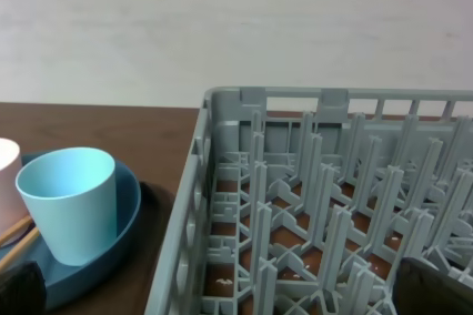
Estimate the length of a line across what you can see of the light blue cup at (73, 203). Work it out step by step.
True span ≈ 6.5 cm
Edge pixels: (36, 223), (114, 183)
Apparent span = √((114 - 36)² + (223 - 183)²) = 88 px
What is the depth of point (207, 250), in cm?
30.7
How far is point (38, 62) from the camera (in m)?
0.61
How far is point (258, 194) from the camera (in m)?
0.30
